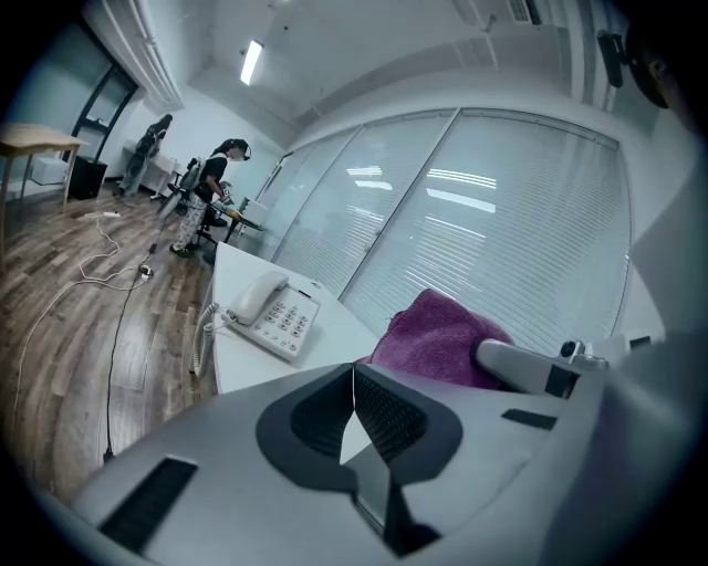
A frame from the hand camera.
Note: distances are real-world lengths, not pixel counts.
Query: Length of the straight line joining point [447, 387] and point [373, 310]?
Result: 0.73 metres
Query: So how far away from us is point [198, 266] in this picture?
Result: 1.60 metres
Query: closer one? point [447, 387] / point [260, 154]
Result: Point [447, 387]
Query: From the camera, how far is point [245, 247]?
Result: 2.68 metres
